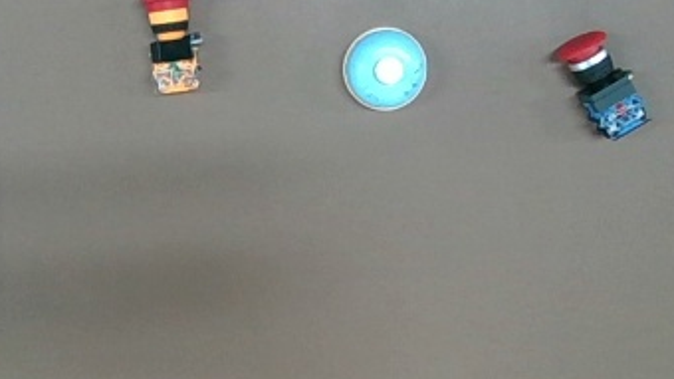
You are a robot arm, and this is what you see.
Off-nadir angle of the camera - 11 deg
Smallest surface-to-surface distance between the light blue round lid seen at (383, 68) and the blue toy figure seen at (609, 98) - 98 mm
